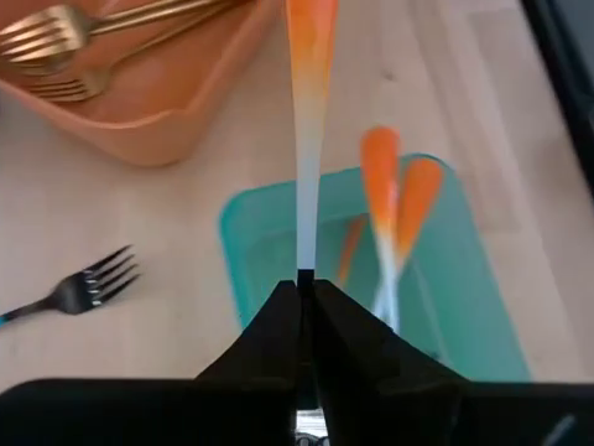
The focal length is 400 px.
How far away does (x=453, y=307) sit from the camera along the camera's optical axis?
0.27 metres

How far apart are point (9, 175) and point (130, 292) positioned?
0.395 ft

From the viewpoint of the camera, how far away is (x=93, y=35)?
0.776 feet

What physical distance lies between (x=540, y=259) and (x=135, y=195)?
0.28 meters

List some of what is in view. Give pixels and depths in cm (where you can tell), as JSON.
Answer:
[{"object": "blue-handled fork", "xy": [81, 291], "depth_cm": 23.8}, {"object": "orange-handled utensil", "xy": [309, 74]}]

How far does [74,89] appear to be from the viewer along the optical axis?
10.24 inches

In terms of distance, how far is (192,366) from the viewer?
23.8 centimetres

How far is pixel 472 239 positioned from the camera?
0.917 ft

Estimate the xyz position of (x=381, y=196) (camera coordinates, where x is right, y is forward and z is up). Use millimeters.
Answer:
(42, 204, 13)

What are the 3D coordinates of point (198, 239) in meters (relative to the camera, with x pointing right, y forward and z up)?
(-0.065, 0.260, -0.011)

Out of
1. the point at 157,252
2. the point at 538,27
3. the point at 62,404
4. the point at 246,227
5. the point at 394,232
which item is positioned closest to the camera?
the point at 62,404

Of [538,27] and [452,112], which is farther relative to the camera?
[538,27]

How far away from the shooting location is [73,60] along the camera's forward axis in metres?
0.25

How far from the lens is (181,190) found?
26.8 cm

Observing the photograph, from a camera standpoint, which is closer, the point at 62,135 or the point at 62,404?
the point at 62,404

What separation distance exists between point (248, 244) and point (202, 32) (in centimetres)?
17.0

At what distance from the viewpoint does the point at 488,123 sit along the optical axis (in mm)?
306

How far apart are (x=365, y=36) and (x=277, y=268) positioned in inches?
7.70
